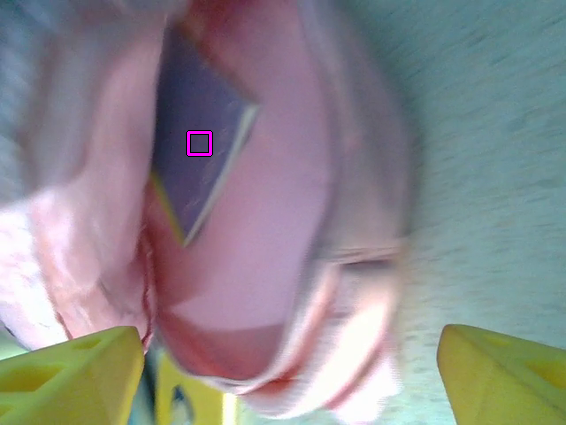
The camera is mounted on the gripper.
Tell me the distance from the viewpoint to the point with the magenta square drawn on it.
~225 mm
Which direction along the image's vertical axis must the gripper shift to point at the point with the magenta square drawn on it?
Up
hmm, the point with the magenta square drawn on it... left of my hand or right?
Left
